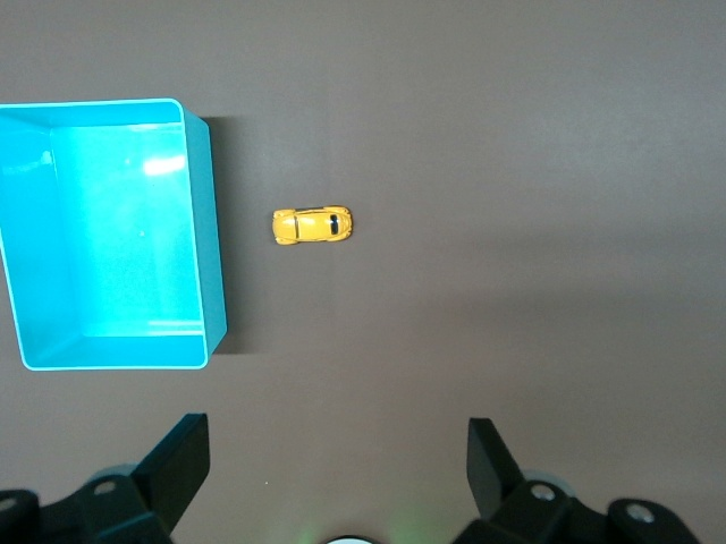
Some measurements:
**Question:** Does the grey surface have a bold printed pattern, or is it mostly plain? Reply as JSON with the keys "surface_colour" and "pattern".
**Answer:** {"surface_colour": "grey", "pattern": "mostly plain"}

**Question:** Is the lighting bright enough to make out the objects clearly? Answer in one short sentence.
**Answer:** Yes, the lighting is bright enough to see the objects clearly.

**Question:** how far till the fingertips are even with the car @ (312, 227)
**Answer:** Around 16.6 in

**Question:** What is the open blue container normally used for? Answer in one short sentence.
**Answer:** It is normally used for holding or storing things.

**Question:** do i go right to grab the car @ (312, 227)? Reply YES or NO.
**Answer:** NO

